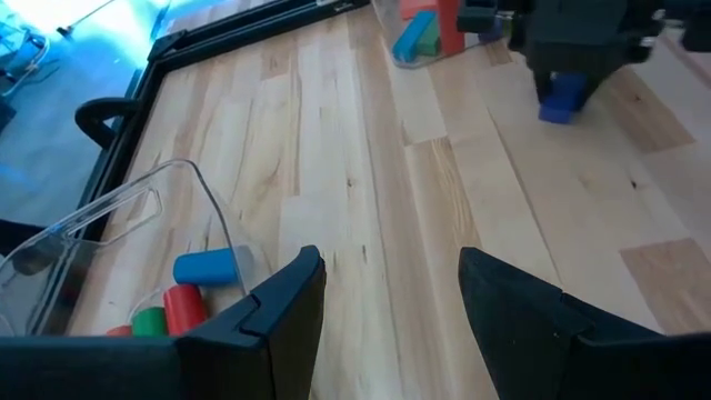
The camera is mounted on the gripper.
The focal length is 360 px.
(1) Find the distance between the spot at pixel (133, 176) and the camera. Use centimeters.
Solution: 46.3 centimeters
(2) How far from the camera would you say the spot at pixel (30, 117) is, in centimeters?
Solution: 277.8 centimeters
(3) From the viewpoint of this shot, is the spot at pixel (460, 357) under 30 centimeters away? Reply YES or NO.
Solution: YES
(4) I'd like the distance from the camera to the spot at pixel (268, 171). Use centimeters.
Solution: 39.5 centimeters
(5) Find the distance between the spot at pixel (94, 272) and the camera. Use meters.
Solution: 0.386 meters
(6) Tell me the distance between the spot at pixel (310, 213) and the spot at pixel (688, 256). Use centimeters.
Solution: 28.8 centimeters
